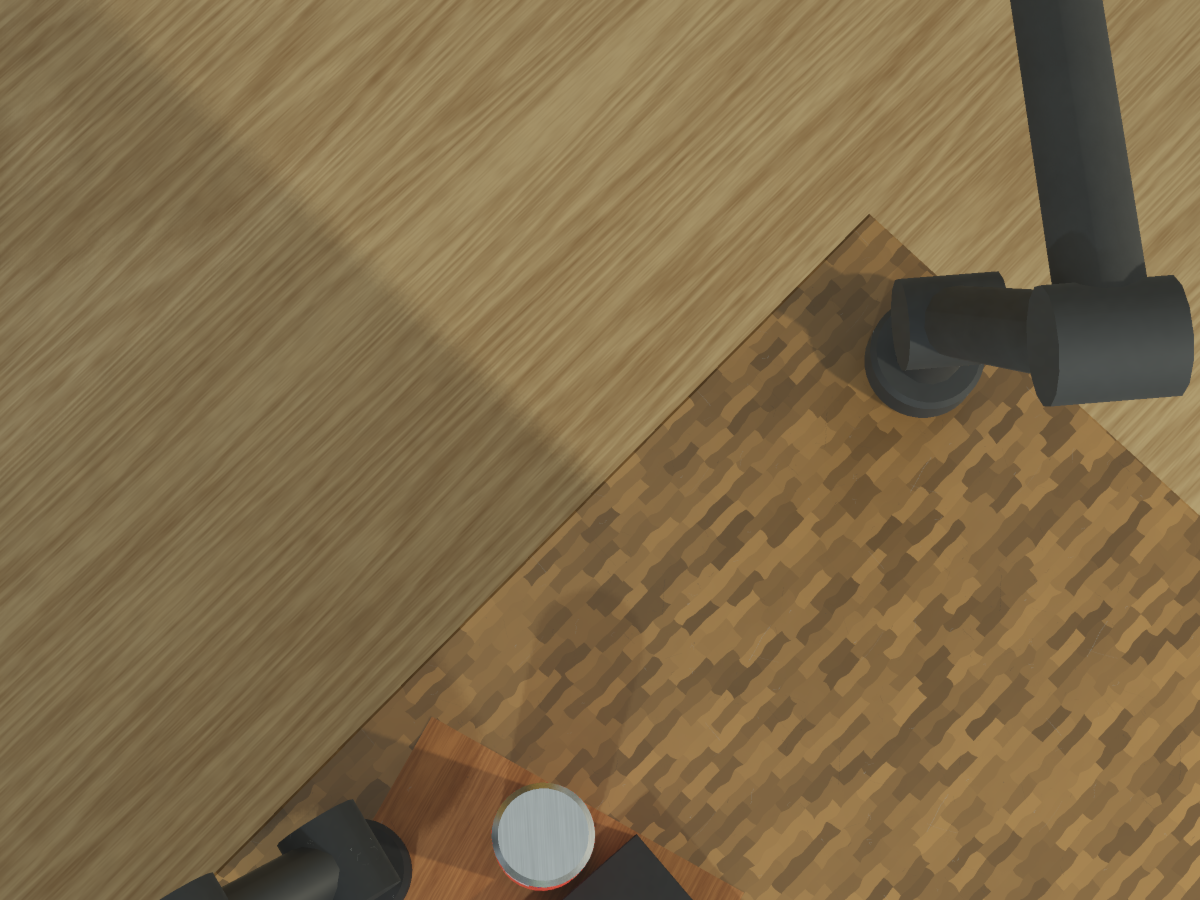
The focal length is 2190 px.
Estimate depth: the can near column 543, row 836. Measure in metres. Approximately 1.39 meters
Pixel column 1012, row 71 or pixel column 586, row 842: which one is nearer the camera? Pixel column 586, row 842
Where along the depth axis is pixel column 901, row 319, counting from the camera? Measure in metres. Approximately 1.48 meters
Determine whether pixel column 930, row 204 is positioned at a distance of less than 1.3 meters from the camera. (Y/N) N
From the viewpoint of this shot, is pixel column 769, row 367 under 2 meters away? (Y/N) Y
